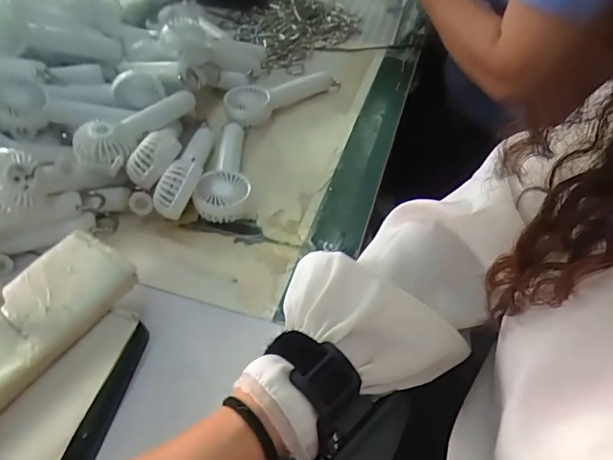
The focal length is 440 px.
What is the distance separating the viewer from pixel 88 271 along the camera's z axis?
35.0 centimetres

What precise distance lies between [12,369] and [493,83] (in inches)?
21.45

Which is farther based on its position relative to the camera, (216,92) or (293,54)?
(293,54)

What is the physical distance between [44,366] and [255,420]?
0.579 feet

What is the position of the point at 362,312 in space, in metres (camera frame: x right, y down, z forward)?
(0.035, 0.051, 0.268)

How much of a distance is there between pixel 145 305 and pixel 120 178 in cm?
14.4

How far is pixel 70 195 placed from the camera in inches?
16.60

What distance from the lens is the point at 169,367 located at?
349mm

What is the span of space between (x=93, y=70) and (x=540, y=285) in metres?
0.500

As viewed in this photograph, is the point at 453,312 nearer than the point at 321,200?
Yes

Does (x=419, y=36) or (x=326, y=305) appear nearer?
(x=326, y=305)

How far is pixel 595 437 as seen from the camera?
7.71 inches

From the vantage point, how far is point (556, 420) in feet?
0.694

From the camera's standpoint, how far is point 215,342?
0.364 metres

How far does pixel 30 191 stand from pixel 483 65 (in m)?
0.496

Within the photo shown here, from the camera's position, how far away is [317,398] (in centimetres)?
25.1

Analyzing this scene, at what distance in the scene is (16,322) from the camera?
1.069 feet

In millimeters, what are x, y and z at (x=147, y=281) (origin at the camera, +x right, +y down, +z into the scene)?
(-146, 48, 399)

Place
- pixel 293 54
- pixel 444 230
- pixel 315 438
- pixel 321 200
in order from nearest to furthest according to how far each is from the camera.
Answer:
pixel 315 438, pixel 444 230, pixel 321 200, pixel 293 54

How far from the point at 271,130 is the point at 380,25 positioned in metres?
0.321

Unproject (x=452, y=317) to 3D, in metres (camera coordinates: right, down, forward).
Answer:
(0.101, 0.061, 0.302)

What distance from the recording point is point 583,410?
202mm

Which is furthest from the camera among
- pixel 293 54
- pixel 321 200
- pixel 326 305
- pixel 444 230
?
pixel 293 54
